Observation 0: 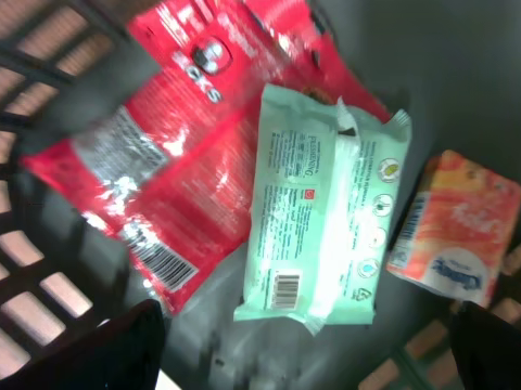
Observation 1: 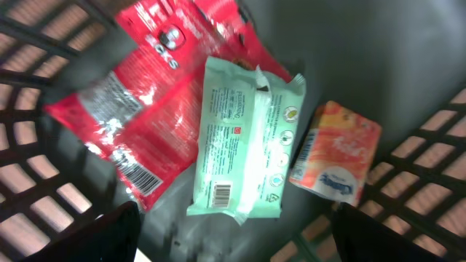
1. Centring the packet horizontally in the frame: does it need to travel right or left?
left
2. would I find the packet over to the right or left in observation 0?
right
